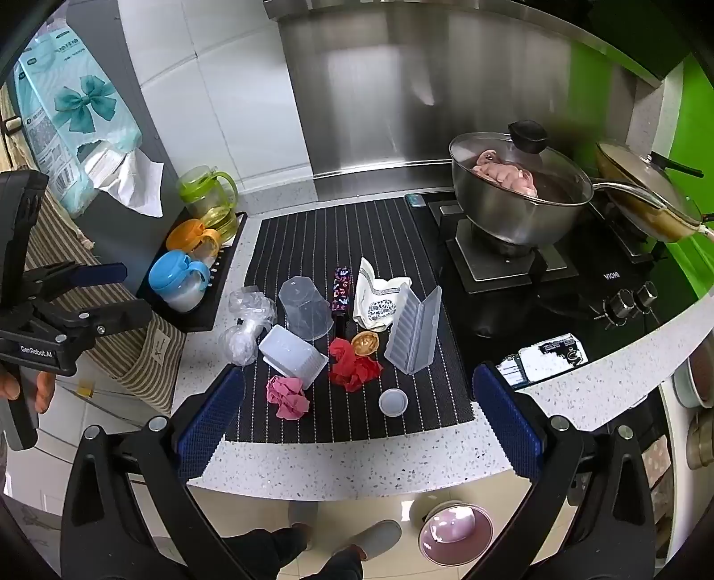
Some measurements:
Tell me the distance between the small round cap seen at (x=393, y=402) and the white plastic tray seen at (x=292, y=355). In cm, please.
12.8
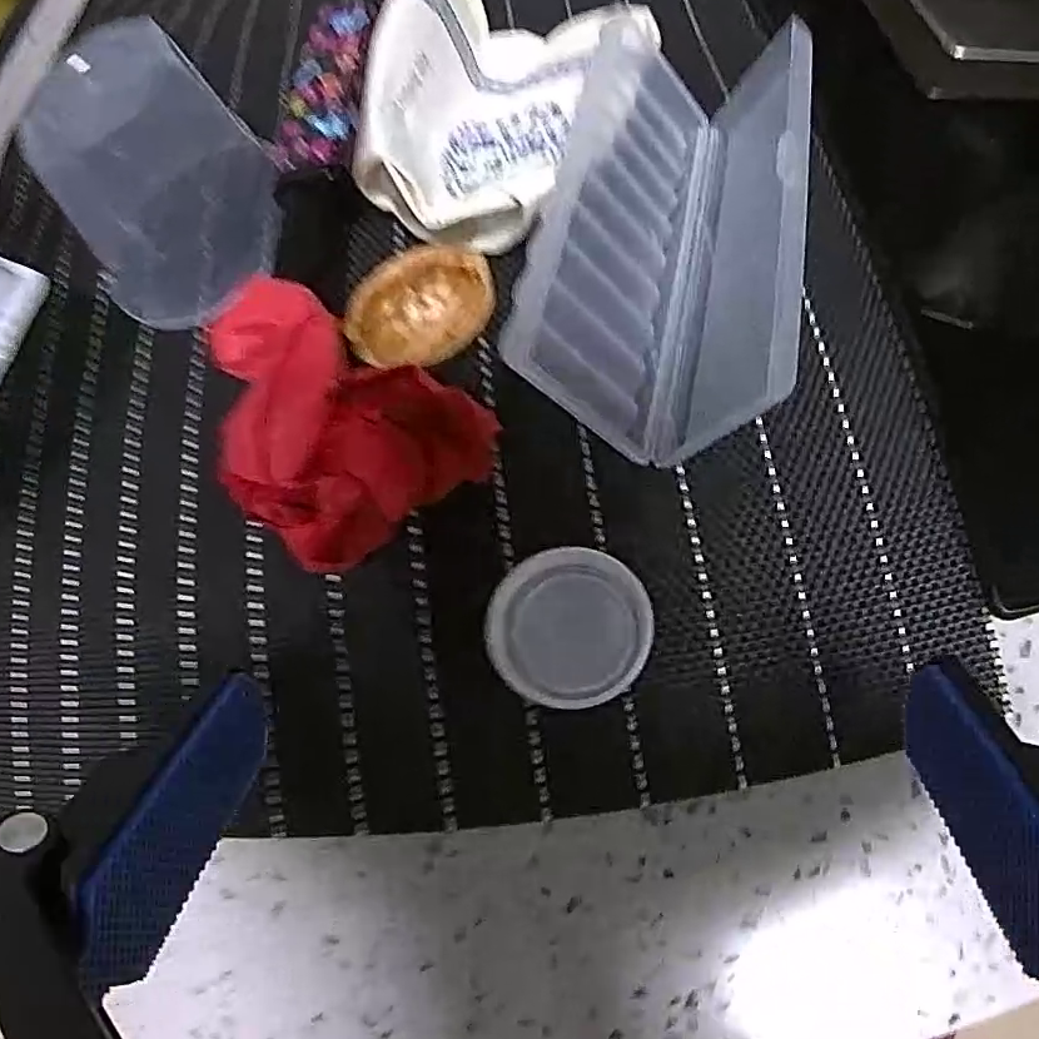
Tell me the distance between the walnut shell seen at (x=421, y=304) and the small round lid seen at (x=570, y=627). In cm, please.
8.1
